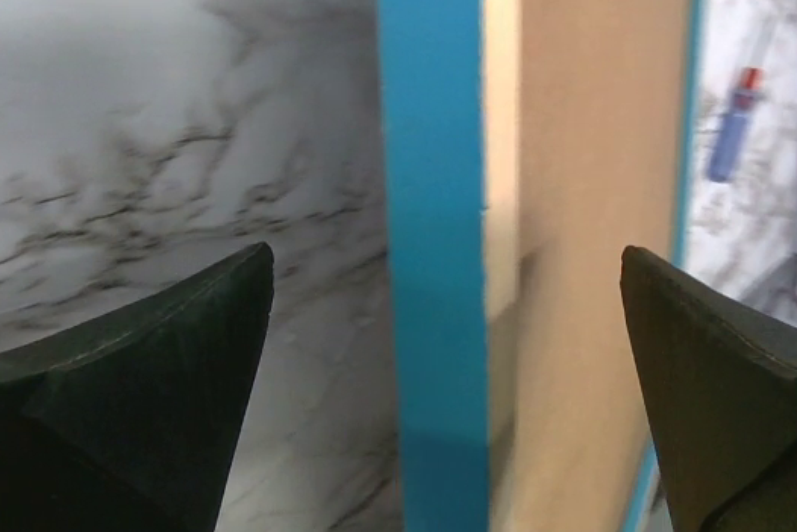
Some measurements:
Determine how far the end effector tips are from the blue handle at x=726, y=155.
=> Distance is 392 millimetres.
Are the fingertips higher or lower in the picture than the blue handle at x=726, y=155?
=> In the picture, the fingertips appear lower than the blue handle at x=726, y=155.
